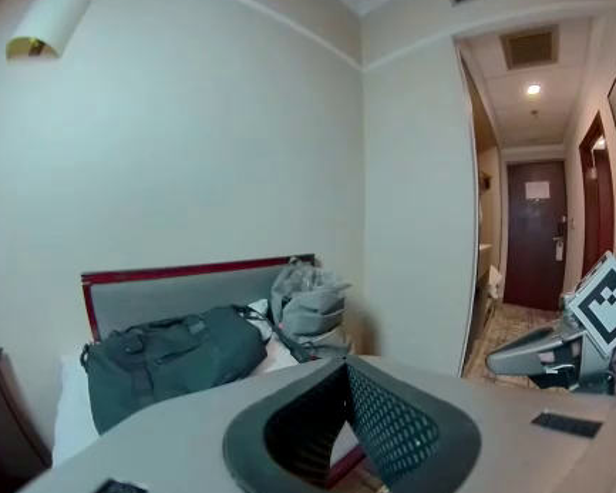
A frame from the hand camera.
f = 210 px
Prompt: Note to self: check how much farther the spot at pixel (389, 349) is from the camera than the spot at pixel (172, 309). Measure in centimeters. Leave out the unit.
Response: 56.7

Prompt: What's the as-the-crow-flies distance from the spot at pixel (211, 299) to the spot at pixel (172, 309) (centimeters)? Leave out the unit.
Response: 13.2

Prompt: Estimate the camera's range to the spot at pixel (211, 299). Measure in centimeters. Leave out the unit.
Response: 72.2

